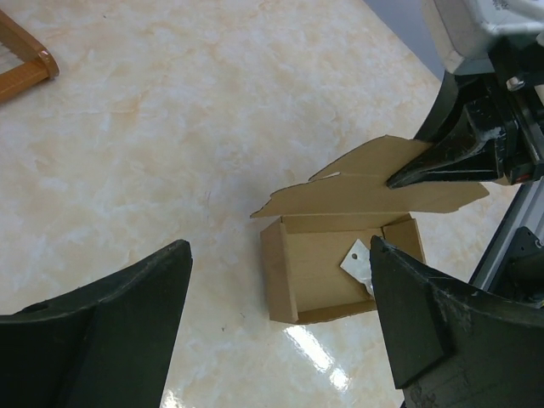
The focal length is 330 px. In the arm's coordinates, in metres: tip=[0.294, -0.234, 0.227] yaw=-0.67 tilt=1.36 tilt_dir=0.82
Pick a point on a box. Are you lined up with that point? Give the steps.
Box: at (346, 203)
Going straight down, the gripper lands at: (207, 317)
Gap right in the image ~ 0.100 m
Gap up in the image ~ 0.088 m
Image right, in the arm's axes = (cos(yaw), sin(yaw)) = (cos(-0.67), sin(-0.67)) = (0.784, -0.621)
Image up, in the arm's axes = (-sin(yaw), cos(yaw)) = (0.621, 0.784)
Move = gap right * image right + gap up * image up = 0.100 * (0.784, -0.621) + 0.088 * (0.621, 0.784) = (0.133, 0.007) m
Goal = tip + move = (0.294, -0.234) + (0.133, 0.007) = (0.427, -0.227) m
Distance to move = sqrt(0.133**2 + 0.007**2) = 0.133 m
Lined up (within 0.02 m)? 0.133 >= 0.02, so no
